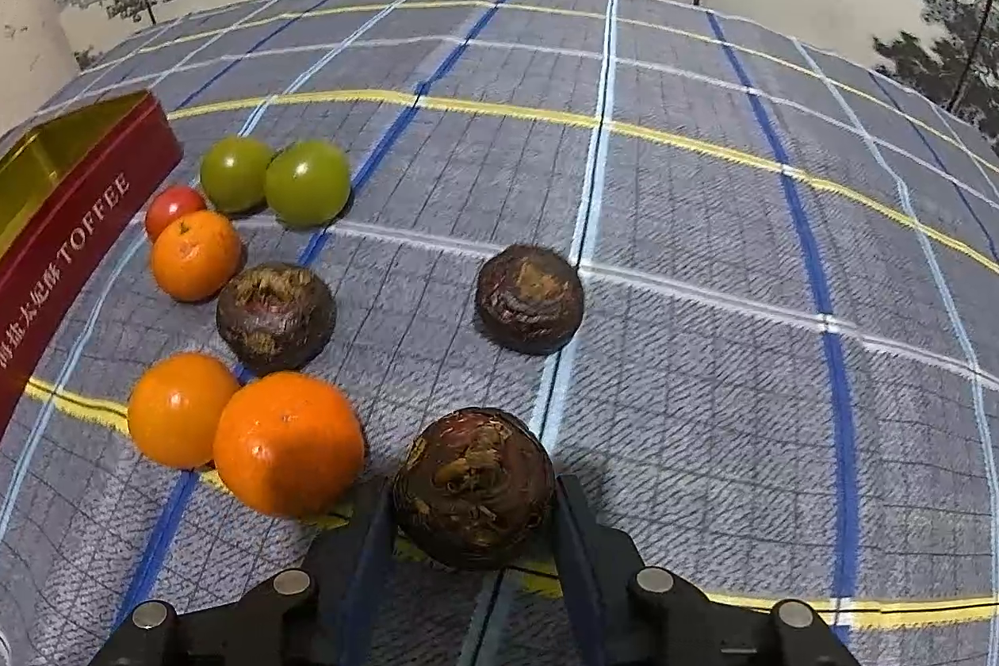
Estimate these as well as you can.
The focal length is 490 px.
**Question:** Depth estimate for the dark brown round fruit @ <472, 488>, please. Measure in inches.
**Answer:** It's about 4.0 inches away.

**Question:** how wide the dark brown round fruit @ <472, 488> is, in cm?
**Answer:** Close to 3.8 centimetres.

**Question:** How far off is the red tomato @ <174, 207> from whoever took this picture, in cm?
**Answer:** 17.6 centimetres.

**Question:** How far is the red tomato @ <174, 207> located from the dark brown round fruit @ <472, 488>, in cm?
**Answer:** That's roughly 17.7 centimetres.

